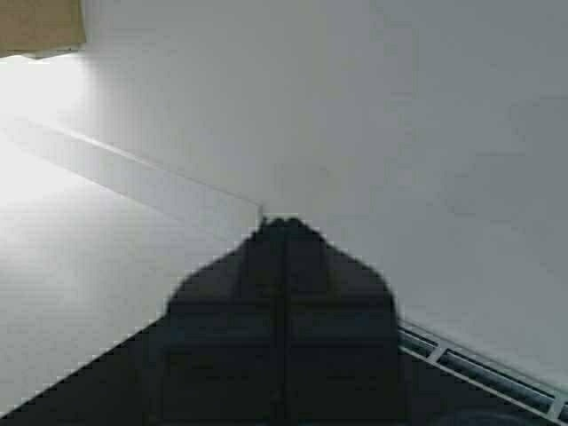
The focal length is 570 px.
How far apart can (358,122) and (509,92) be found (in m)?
0.22

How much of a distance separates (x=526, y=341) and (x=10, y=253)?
2.775 ft

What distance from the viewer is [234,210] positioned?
39.38 inches

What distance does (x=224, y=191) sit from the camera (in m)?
1.00

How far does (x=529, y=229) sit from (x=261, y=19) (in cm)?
47.1

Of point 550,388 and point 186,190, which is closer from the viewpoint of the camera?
point 550,388

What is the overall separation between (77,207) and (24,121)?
0.28m

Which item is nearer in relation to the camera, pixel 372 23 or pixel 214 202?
pixel 372 23

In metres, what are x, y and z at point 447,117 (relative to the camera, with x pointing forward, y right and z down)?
(0.712, 0.173, -0.102)

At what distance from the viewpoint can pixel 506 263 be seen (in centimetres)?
73.7

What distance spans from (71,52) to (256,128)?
0.44 meters

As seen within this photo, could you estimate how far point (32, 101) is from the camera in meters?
1.22

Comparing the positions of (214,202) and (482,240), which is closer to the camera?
(482,240)

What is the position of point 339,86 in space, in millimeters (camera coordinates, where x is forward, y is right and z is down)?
(791, 42, -156)

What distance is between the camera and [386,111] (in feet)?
2.50

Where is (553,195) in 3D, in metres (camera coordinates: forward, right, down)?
(0.667, 0.286, -0.004)

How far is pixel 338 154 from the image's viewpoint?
2.747ft

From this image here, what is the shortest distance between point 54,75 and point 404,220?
0.80m

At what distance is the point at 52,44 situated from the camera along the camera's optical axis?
3.308 feet

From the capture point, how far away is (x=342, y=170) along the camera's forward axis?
0.84 m

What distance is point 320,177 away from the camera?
87.3cm
